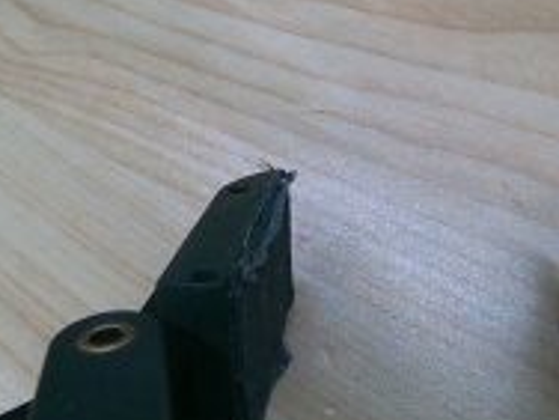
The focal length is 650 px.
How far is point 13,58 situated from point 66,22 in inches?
0.53

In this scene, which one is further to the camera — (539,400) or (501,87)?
(501,87)

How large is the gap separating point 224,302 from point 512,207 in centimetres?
6.5

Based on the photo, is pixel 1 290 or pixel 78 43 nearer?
pixel 1 290

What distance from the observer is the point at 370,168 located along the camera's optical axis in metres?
0.120

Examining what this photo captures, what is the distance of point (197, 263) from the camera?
0.074 m

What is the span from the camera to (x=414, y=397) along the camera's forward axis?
99 mm

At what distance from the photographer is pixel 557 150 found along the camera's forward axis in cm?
11.7

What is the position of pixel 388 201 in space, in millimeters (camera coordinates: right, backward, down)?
(20, -116, -2)

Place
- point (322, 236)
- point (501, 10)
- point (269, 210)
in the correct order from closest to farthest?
point (269, 210)
point (322, 236)
point (501, 10)

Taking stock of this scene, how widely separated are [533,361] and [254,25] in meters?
0.090

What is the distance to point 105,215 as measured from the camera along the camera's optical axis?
0.402ft

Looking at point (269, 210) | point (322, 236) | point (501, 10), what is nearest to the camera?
point (269, 210)

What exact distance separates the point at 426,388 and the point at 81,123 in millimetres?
83

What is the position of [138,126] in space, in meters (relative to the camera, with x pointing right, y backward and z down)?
(-0.027, -0.132, -0.016)

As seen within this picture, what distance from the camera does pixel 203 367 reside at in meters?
0.072

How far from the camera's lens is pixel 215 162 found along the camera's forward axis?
0.411 ft

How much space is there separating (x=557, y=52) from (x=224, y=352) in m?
0.099

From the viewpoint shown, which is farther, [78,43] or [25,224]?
[78,43]

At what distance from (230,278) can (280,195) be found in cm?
2.5

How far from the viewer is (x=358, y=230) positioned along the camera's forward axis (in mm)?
114

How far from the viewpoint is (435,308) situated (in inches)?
4.15

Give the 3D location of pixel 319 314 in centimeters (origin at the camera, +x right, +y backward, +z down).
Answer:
(0.7, -10.8, 1.7)
